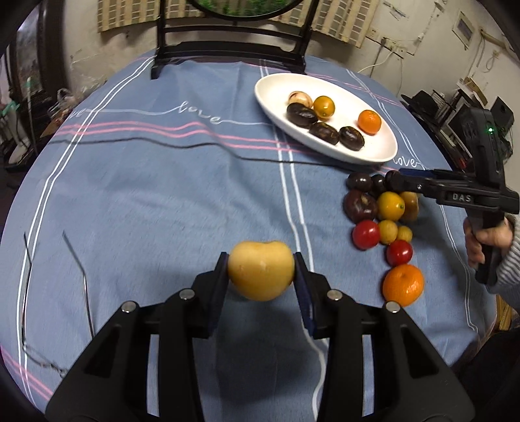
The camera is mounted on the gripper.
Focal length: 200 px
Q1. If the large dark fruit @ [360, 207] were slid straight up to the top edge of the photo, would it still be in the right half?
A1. yes

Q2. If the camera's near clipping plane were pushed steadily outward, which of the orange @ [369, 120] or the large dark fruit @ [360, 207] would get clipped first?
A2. the large dark fruit

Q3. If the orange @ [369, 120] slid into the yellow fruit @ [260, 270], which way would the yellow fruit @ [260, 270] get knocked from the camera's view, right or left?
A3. left

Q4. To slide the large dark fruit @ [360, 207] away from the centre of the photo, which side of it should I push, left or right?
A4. left

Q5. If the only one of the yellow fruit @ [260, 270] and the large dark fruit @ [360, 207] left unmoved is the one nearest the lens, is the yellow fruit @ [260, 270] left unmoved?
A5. yes

